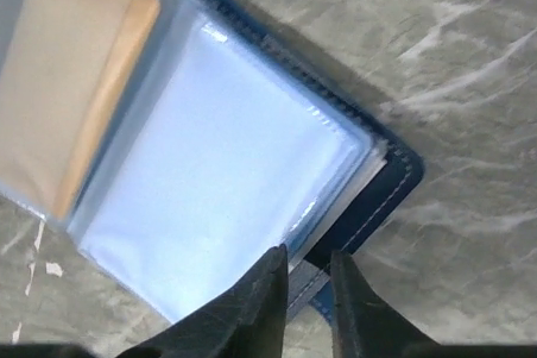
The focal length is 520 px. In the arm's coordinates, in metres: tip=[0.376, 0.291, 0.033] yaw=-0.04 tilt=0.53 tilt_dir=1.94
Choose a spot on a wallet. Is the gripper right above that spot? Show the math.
Wallet: pixel (88, 77)
Where the gripper would land: (312, 247)
Offset right in the picture ≈ -0.067 m
Offset up in the picture ≈ 0.048 m
Picture right, in the arm's axes = (cos(yaw), sin(yaw)) = (cos(-0.04), sin(-0.04)) = (0.999, -0.040)
Picture up, in the arm's axes = (-sin(yaw), cos(yaw)) = (0.040, 0.999)
Move = offset right × picture right + offset up × picture up = -0.067 × (0.999, -0.040) + 0.048 × (0.040, 0.999) = (-0.065, 0.051) m
Goal = tip + move = (0.376, 0.291) + (-0.065, 0.051) = (0.311, 0.342) m
Length of the move = √((-0.065)² + 0.051²) = 0.083 m
Lined up (within 0.02 m)? 0.083 ≥ 0.02, so no
